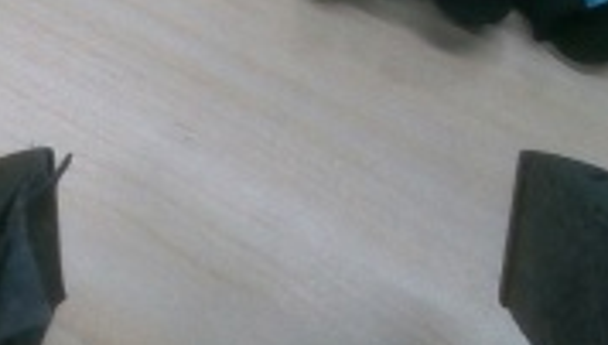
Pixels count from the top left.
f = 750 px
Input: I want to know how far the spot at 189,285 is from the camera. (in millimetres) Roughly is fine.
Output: Around 132 millimeters.
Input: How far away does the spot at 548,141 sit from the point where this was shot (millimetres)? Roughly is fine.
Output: Around 150 millimeters.
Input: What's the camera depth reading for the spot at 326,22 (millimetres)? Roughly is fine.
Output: Around 158 millimeters.
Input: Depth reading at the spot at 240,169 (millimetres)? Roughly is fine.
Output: Around 142 millimeters.
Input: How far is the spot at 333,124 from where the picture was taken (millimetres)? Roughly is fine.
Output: Around 148 millimeters.
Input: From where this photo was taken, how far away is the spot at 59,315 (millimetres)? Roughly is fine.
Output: Around 128 millimeters.
